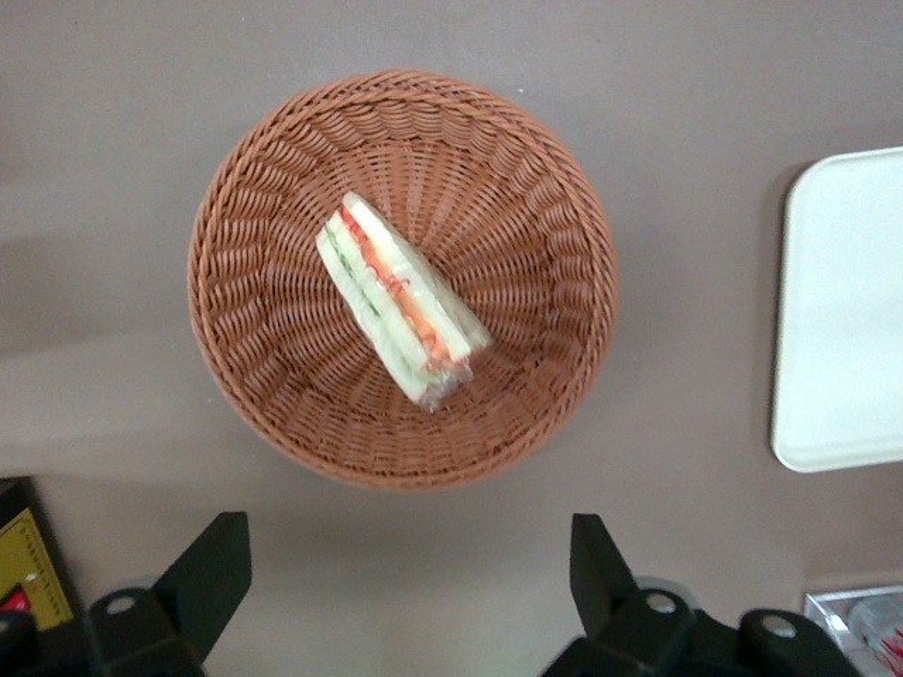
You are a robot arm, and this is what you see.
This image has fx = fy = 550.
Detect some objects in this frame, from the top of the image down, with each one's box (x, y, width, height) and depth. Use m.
- brown wicker basket: [189, 71, 428, 420], 0.395 m
- white plastic tray: [772, 148, 131, 324], 0.465 m
- wrapped sandwich: [316, 192, 175, 218], 0.316 m
- yellow and black box: [0, 477, 80, 153], 0.462 m

